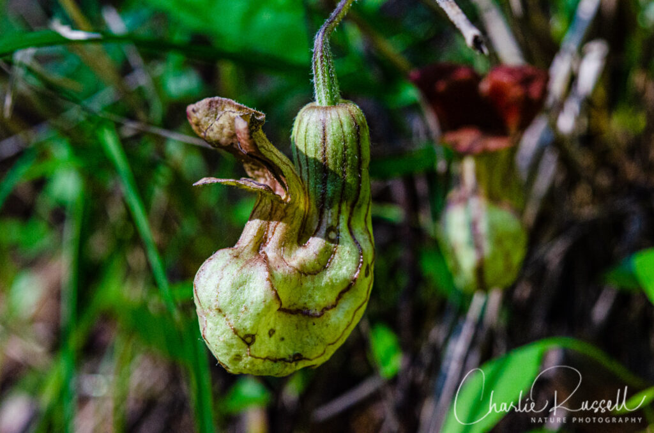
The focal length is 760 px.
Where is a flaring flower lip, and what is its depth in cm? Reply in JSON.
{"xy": [482, 103], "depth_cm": 12.2}
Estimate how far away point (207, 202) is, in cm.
17.4
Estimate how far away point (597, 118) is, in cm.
15.6
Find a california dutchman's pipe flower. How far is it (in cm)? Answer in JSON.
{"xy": [484, 165], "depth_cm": 13.0}
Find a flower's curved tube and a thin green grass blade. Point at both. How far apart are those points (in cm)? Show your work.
Flower's curved tube: at (289, 239), depth ~ 9.7 cm
Thin green grass blade: at (137, 214), depth ~ 12.1 cm
Difference in the image plane ~ 2.5 cm
Depth difference = 12.1 - 9.7 = 2.4 cm
Straight-line distance = sqrt(difference in the image plane**2 + depth difference**2) = sqrt(2.5**2 + 2.4**2) = 3.5 cm
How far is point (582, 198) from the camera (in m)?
0.155
